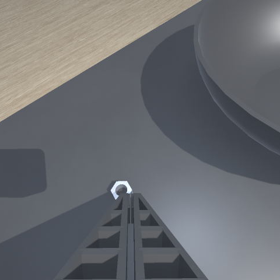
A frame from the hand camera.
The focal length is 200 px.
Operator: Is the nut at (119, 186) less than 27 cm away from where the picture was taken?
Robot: Yep.
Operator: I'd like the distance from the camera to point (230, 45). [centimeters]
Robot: 18.8 cm.
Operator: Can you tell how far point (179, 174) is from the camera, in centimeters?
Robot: 14.9 cm.
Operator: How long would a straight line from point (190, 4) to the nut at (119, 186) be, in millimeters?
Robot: 2382 mm.
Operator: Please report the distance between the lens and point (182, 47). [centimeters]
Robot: 22.9 cm.
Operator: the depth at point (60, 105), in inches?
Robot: 7.8 in.
